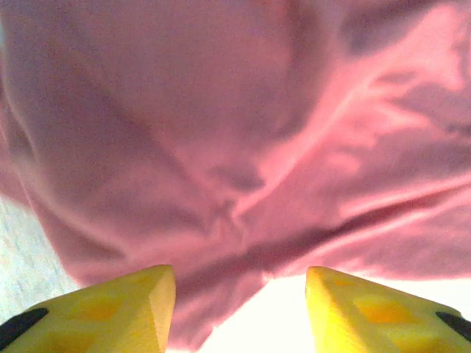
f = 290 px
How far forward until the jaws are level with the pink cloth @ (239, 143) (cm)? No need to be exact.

9

